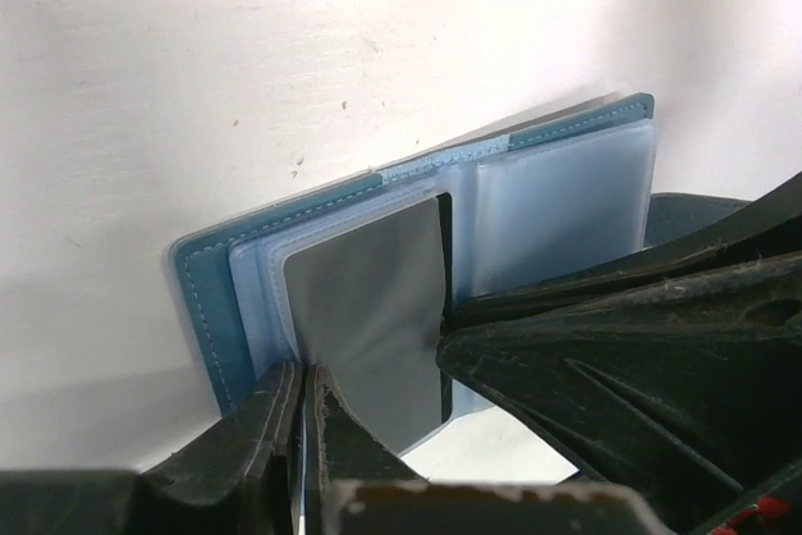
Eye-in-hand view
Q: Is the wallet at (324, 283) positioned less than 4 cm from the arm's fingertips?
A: Yep.
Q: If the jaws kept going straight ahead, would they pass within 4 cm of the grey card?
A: Yep.
